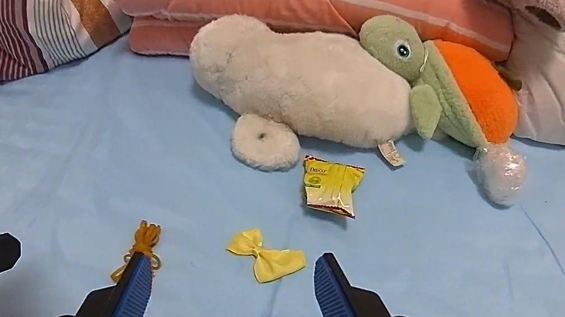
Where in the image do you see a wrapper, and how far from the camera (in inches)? (329, 186), 12.5 in
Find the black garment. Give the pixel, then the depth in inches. No black garment in this image
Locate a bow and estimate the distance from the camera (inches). (265, 256), 11.8 in
